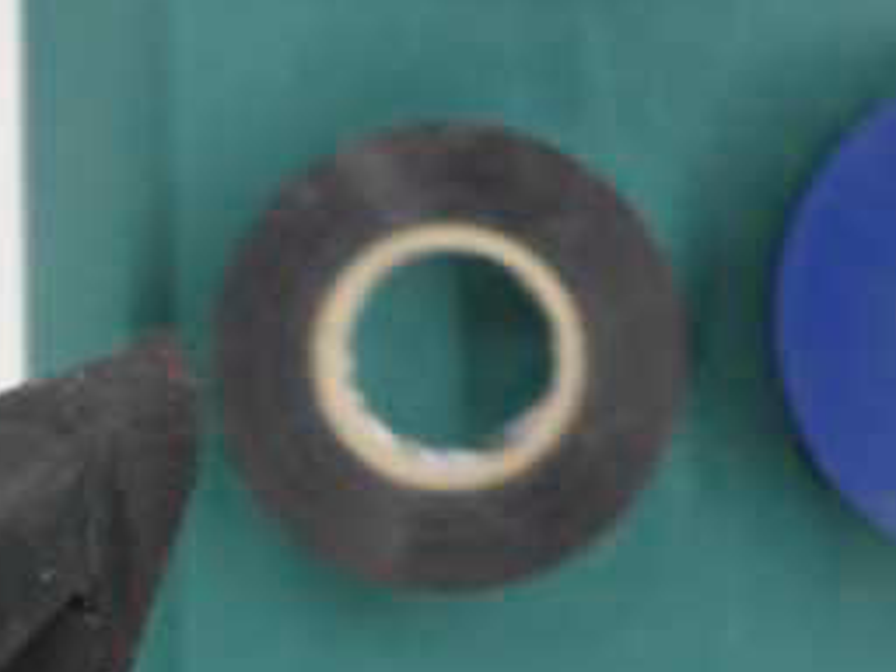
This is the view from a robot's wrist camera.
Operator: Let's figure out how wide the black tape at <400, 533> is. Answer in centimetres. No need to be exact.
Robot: 7 cm
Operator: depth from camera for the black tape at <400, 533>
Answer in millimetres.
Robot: 314 mm
